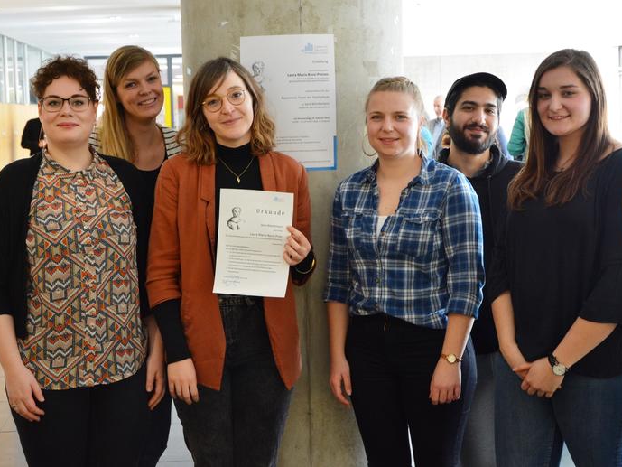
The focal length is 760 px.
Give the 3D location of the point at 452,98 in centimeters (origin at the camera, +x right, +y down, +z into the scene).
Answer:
(55, -52, 289)

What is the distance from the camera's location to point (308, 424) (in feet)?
10.1

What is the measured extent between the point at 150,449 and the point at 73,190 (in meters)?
1.01

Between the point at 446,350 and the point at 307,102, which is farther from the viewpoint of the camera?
the point at 307,102

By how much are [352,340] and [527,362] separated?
59 cm

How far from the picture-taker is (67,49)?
64.9ft

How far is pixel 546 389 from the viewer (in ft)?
7.20

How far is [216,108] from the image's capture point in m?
2.39

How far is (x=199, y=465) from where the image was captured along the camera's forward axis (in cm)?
250

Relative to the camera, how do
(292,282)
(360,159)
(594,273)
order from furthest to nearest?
(360,159), (292,282), (594,273)

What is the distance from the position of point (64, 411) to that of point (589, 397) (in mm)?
1545

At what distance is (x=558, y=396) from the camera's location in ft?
7.29

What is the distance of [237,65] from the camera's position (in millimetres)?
2453

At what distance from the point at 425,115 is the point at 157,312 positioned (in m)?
1.13

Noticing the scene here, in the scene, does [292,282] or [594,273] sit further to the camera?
[292,282]

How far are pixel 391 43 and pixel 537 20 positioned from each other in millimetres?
13462

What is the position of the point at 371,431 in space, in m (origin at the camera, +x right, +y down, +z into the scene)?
(0.20, 0.66, 2.51)

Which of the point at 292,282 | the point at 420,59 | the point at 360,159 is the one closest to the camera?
the point at 292,282

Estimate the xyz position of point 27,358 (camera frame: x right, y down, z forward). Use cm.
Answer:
(-85, 38, 230)

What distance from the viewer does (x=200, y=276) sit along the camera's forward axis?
94.4 inches

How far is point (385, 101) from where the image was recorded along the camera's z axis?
8.18 ft

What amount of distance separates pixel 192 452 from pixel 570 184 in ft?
4.87
